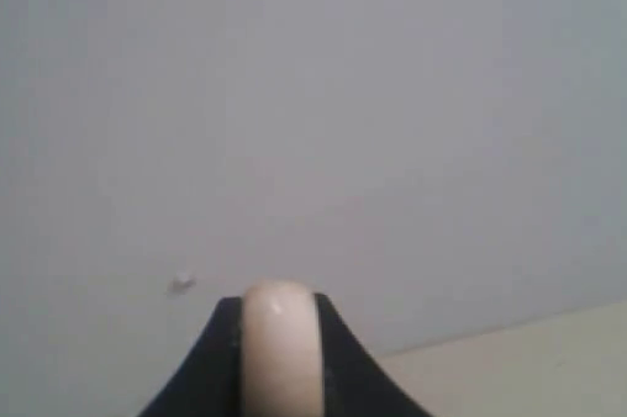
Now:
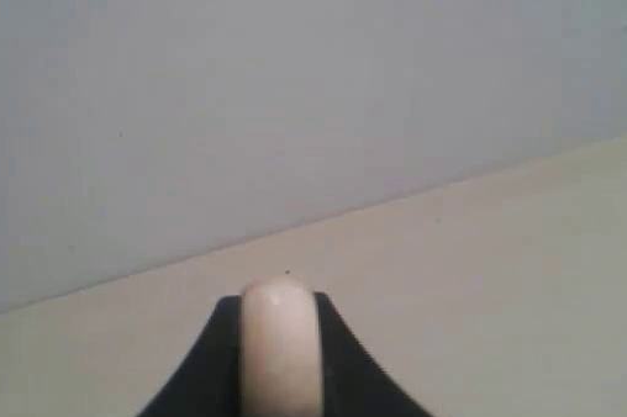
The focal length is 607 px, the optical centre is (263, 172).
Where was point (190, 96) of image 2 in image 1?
[436, 202]
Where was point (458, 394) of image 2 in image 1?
out of view
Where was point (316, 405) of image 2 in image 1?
moved
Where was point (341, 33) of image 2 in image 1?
[593, 147]
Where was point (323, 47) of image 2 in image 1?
[575, 159]
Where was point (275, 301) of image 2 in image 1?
moved
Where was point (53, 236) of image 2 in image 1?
hidden
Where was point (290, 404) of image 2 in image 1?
moved
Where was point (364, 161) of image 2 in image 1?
[603, 267]
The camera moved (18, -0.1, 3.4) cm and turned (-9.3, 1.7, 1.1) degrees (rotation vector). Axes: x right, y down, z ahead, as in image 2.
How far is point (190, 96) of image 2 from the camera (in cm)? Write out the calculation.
Same point in image 1: (436, 202)
Lens distortion: small
Without the rotation = (436, 202) rotated by (9.3, -1.7, -1.1) degrees = (417, 100)
Shift in x = 417 - 190 = 227 px
Pixels from centre = 417 - 263 = 154 px
Depth = (focal length * move right - pixels from centre * move ahead) / shift = (607 * 18 - 154 * 3.4) / 227 = (10926 - 523.6) / 227 = 10402.4 / 227 = 45.8 cm
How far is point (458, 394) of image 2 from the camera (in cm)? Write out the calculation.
Same point in image 1: out of view, so can't triangulate
Depth: about 29.3 cm
